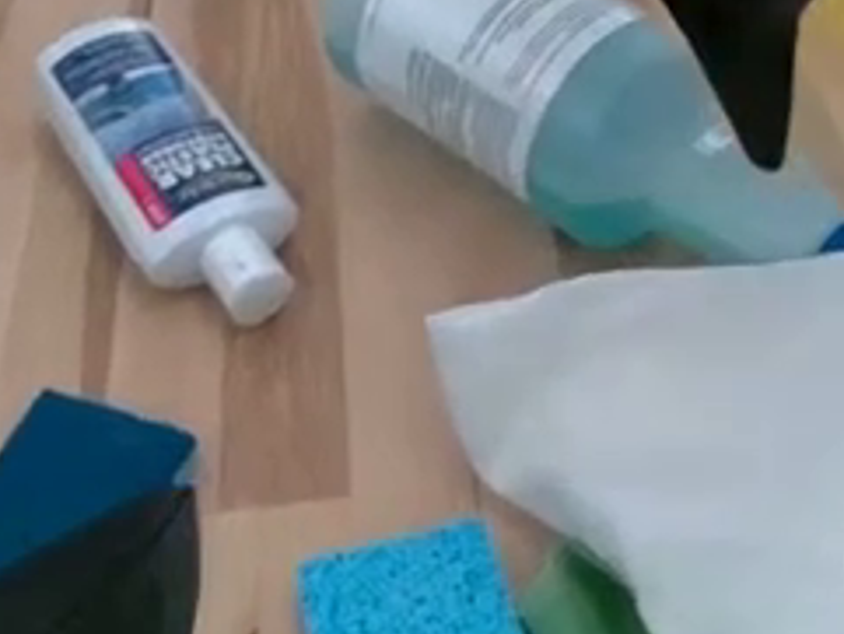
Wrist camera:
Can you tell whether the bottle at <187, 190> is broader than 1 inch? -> yes
